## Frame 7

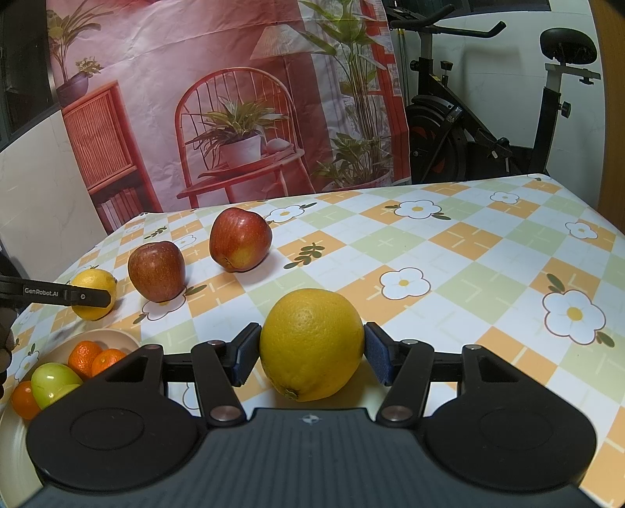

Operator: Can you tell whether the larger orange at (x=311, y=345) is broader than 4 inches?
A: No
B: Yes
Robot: A
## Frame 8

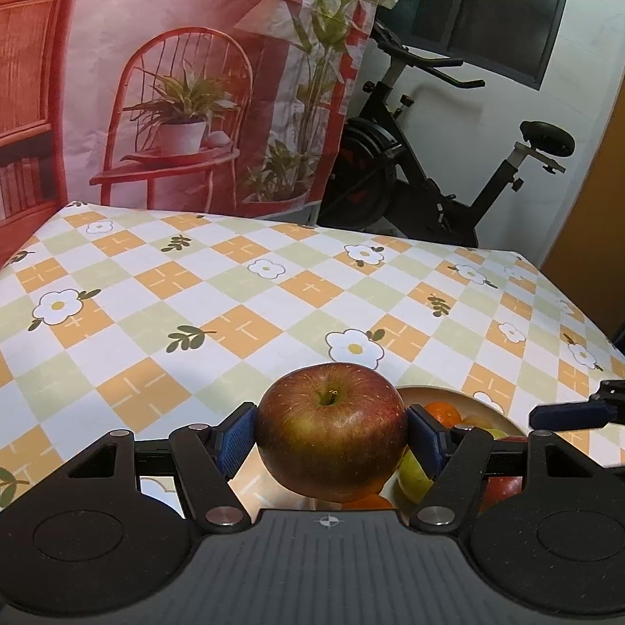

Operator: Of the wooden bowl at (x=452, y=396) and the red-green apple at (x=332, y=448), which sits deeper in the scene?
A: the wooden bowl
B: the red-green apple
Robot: A
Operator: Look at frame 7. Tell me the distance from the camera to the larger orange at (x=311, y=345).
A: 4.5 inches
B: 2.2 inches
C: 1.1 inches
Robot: A
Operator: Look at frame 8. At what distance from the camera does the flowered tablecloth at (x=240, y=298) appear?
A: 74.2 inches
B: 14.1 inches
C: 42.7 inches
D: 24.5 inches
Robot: B
